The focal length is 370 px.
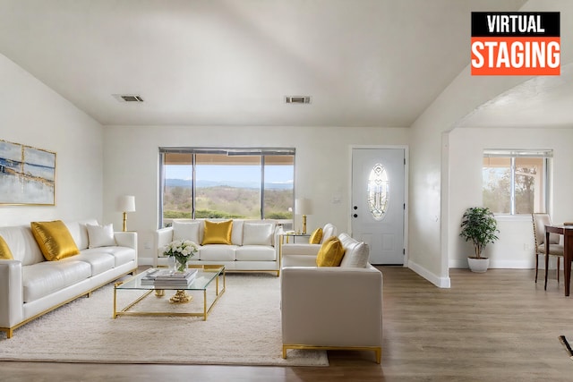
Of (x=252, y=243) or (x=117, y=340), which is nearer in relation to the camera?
(x=117, y=340)

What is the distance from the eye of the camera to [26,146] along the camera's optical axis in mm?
4930

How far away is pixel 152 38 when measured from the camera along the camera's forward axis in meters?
4.24

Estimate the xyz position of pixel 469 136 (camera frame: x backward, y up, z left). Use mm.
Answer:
(-6828, 995, -3335)

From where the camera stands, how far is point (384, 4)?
142 inches

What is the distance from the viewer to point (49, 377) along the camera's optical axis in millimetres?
2553

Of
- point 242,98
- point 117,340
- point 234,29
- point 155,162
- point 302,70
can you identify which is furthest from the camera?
point 155,162

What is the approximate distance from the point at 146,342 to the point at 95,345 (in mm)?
396

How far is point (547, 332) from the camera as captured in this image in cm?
352

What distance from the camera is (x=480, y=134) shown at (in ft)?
22.4

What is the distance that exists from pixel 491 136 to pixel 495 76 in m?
3.24

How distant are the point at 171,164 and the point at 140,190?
73 centimetres

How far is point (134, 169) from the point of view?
6.80m

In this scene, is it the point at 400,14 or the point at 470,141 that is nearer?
the point at 400,14

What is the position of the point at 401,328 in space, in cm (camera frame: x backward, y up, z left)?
(-357, -131, -110)

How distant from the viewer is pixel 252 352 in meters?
2.98

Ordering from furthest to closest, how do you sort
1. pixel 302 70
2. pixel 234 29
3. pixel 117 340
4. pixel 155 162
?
pixel 155 162 → pixel 302 70 → pixel 234 29 → pixel 117 340

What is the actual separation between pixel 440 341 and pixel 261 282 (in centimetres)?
278

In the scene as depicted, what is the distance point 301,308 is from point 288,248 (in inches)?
72.1

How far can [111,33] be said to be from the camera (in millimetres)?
4172

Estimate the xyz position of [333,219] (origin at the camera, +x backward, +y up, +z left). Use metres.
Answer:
(-6.79, -0.52, -0.85)

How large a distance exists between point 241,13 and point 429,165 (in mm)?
3645

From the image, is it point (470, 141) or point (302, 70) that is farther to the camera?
point (470, 141)
